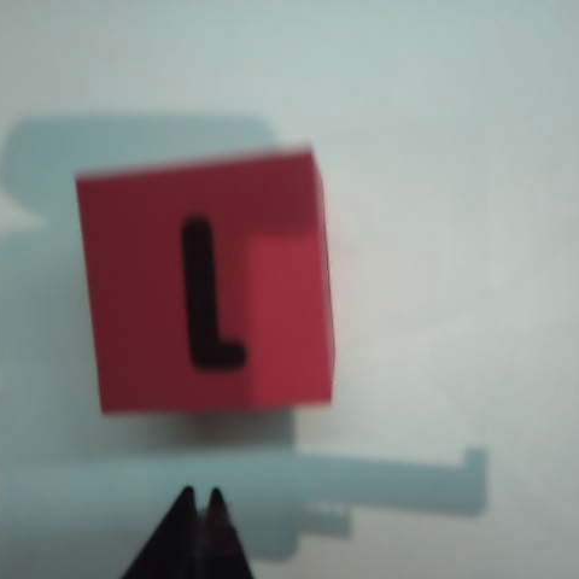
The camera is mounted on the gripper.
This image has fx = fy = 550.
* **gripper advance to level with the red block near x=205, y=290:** 0.03 metres
